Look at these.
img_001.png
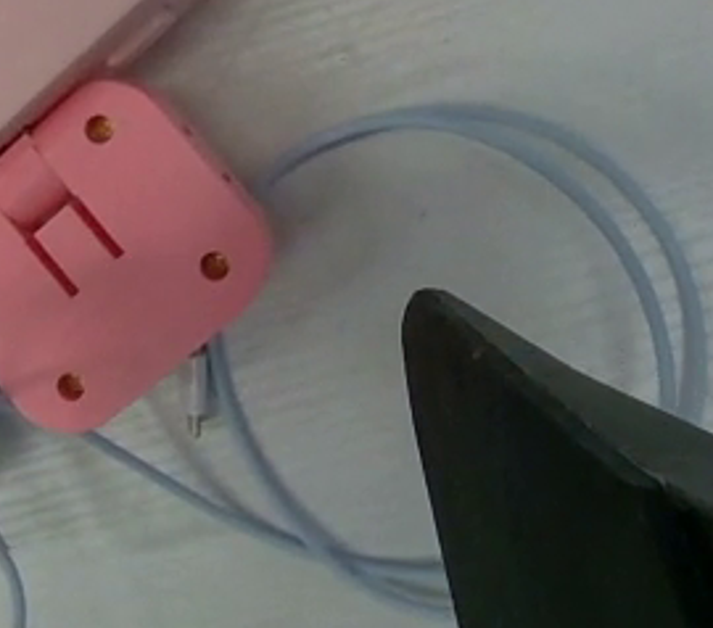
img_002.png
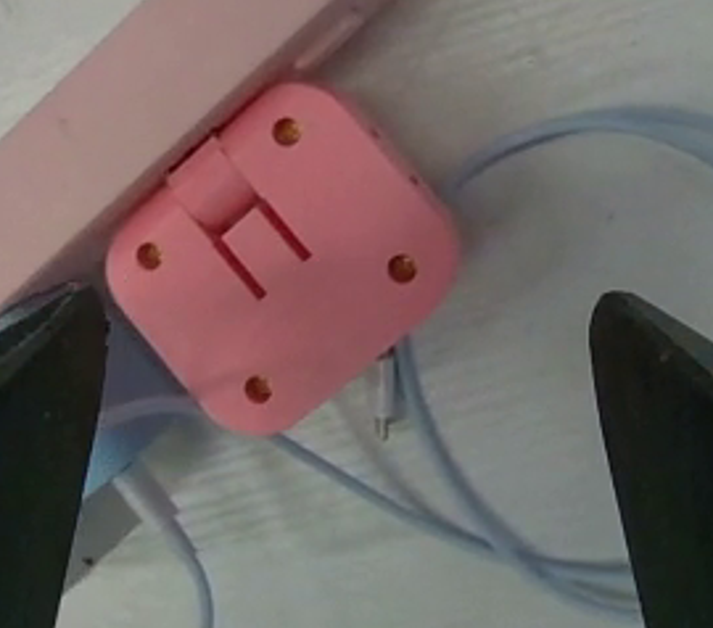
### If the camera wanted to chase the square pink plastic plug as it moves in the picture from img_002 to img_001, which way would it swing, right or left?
left

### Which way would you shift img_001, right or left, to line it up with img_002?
right

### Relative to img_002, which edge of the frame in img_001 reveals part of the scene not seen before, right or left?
right

